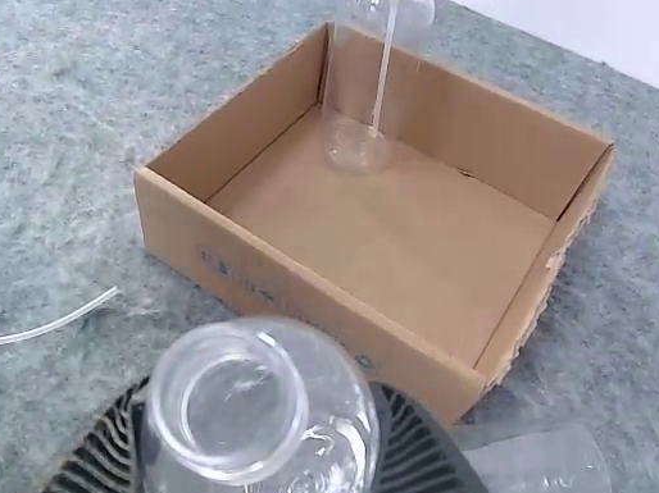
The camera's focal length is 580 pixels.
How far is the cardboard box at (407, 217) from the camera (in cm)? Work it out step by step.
Physical size ≈ 16.2 cm
Edges: (212, 114), (547, 291)
Size in pixels = √((547 − 212)² + (291 − 114)²) = 379 px
Depth = focal length × physical size / size in pixels = 580 × 16.2 / 379 = 24.8 cm
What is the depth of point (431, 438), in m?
0.104
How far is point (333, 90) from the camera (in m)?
0.292
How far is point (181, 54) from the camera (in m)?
0.359
